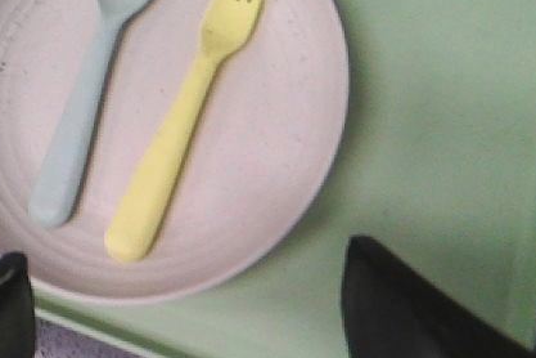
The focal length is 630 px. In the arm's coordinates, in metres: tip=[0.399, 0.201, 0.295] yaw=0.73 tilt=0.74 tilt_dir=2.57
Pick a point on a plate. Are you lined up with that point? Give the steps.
Plate: at (266, 141)
Going straight down, the gripper lands at: (289, 324)
Error right in the image ~ -0.005 m
Error up in the image ~ 0.082 m
Image right, in the arm's axes = (cos(yaw), sin(yaw)) = (cos(0.73), sin(0.73)) = (0.745, 0.667)
Image up, in the arm's axes = (-sin(yaw), cos(yaw)) = (-0.667, 0.745)
Move = error right * image right + error up * image up = -0.005 * (0.745, 0.667) + 0.082 * (-0.667, 0.745) = (-0.058, 0.058) m
Target = tip + move = (0.399, 0.201) + (-0.058, 0.058) = (0.341, 0.259) m
Distance to move = sqrt((-0.058)**2 + 0.058**2) = 0.082 m
Lined up (within 0.02 m)? 0.082 >= 0.02, so no
